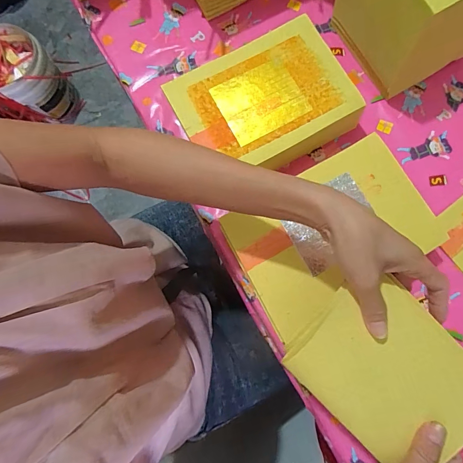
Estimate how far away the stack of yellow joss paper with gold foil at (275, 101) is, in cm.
46.7
